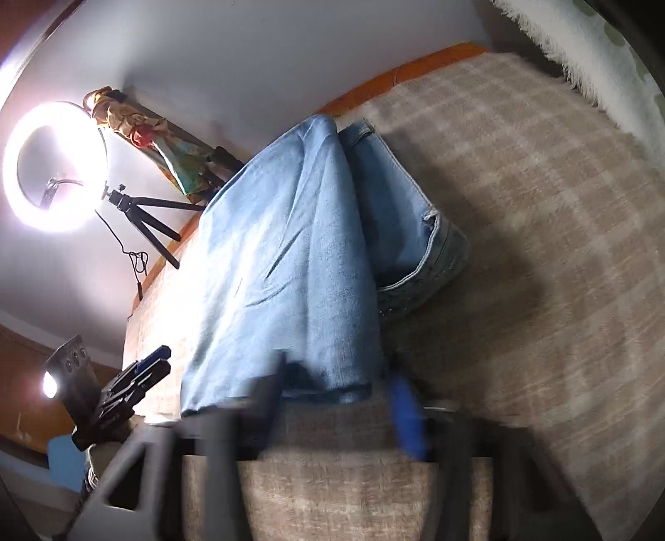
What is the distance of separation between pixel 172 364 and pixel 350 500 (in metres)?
0.316

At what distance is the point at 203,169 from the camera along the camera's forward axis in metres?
0.338

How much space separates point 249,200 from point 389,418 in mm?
226

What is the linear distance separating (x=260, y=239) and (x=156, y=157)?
0.269 meters

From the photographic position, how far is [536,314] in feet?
0.325

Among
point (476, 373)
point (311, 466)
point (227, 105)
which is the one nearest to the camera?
point (476, 373)

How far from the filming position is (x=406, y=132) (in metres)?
0.204

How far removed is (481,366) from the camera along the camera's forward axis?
0.108m

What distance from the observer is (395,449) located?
116mm

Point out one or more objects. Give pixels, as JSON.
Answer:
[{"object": "pants", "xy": [290, 249]}, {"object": "lit ring light", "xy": [54, 166]}]

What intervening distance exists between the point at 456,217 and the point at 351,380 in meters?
0.118

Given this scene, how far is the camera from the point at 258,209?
8.71 inches

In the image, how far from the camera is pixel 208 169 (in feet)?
1.148

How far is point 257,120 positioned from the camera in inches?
13.85

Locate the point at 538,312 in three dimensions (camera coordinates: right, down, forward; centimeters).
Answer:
(10.0, 1.3, 9.9)

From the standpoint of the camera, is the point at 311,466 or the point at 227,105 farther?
the point at 227,105

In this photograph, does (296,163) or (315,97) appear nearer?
(296,163)

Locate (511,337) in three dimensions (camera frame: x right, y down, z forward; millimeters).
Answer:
(86, 25, 104)
